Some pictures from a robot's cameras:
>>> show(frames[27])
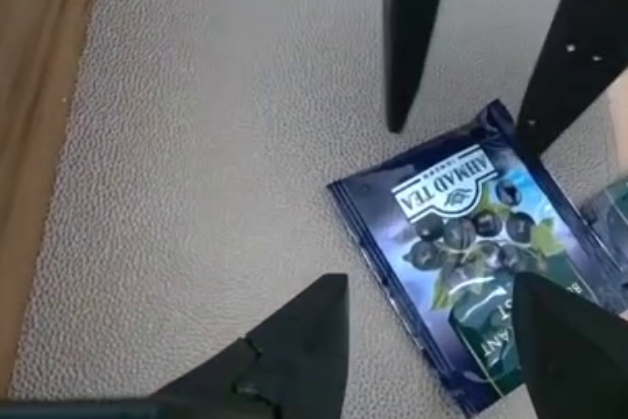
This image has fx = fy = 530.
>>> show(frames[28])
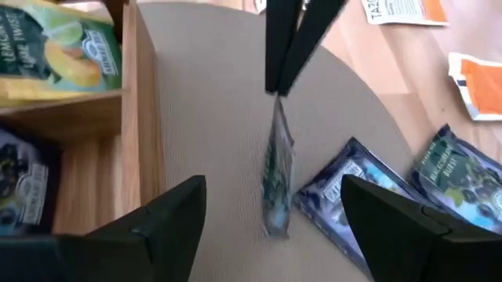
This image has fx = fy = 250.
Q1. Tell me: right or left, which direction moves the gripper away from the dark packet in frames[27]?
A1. Left

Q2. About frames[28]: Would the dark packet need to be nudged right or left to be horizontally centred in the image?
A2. Left

